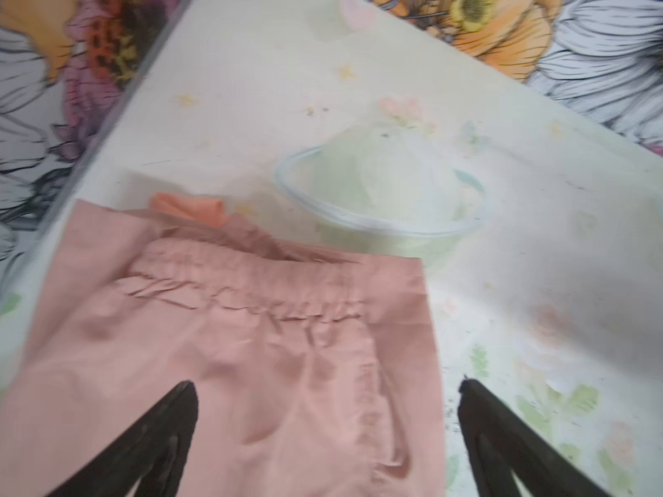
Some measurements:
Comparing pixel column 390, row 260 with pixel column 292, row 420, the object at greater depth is pixel column 390, row 260.
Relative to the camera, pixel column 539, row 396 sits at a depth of 328 mm.
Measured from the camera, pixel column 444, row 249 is 338 mm away.
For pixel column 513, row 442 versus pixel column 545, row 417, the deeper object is pixel column 545, row 417.
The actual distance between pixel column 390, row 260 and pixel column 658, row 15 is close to 446 mm.
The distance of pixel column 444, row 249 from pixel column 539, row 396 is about 190 mm.
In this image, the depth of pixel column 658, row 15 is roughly 331 mm.
